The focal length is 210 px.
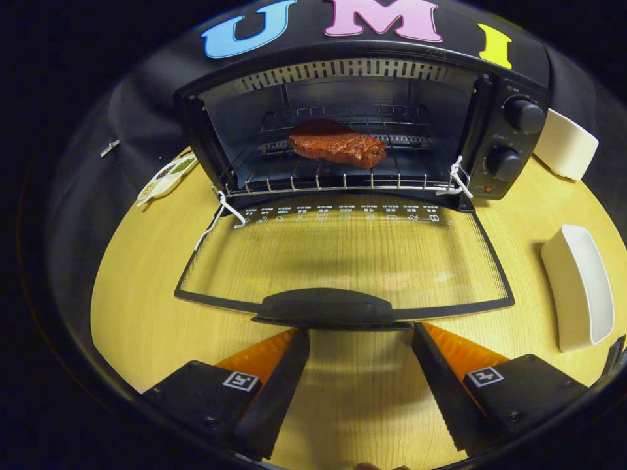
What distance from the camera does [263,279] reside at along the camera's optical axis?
0.197 metres

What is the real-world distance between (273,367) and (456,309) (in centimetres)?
14.5

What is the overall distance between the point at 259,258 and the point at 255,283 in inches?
1.20

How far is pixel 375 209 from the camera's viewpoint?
21.8 centimetres

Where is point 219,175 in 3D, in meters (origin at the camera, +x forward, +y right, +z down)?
(0.206, -0.103, -0.072)

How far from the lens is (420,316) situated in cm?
14.1

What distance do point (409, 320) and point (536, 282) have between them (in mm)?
152

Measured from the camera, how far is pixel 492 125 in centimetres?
10.6

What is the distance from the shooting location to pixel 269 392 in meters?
0.065

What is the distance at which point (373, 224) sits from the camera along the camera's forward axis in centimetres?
20.8

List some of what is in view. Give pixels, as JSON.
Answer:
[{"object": "wooden desk", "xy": [128, 307]}, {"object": "wire rack", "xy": [338, 179]}, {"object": "small condiment dish", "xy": [167, 177]}]

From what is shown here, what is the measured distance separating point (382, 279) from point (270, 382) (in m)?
0.130

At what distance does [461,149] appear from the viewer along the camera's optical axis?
0.471ft

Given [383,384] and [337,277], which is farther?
[337,277]

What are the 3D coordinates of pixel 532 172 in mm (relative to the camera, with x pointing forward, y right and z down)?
(229, 411, -154)

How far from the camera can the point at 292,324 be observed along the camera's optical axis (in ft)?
0.524

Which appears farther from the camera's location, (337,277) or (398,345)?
(337,277)
